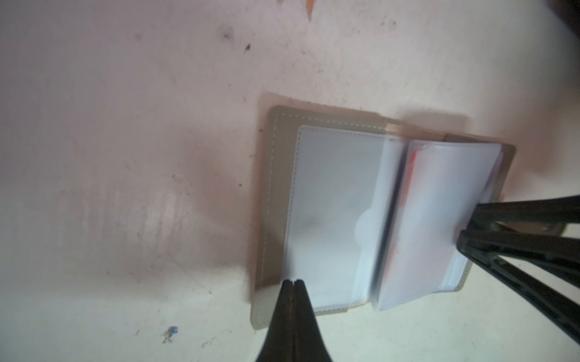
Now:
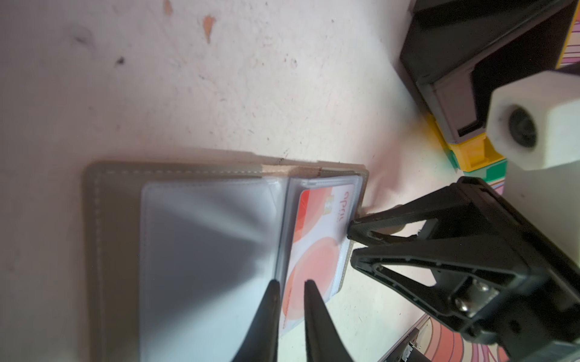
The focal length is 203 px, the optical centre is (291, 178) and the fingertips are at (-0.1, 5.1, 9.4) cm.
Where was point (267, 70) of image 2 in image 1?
[363, 36]
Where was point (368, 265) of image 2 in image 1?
[482, 253]
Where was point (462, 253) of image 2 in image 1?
out of view
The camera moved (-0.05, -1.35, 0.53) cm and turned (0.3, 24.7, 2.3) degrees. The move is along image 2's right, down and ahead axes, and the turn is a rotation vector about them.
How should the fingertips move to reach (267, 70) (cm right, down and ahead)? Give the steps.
Same point in image 1: (363, 36)
Lens distortion: small, but non-square pixels can throw off triangulation
Depth ≈ 8.6 cm
Right of the camera ≈ -1.0 cm
Down from the camera ≈ -4.3 cm
From the fingertips = (right, down, depth) - fingertips = (-1.0, -4.3, 8.6) - (-0.1, 5.1, 9.4) = (-0.9, -9.4, -0.8) cm
Would the fingertips close on that exact spot? no
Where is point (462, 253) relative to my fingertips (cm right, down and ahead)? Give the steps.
Same point in image 1: out of view, so can't triangulate
Depth ≈ 11.1 cm
Right of the camera ≈ 9.4 cm
Down from the camera ≈ 3.9 cm
From the fingertips = (right, down, depth) - fingertips = (9.4, 3.9, 11.1) - (-0.1, 5.1, 9.4) = (9.5, -1.2, 1.7) cm
Would the fingertips close on that exact spot? no
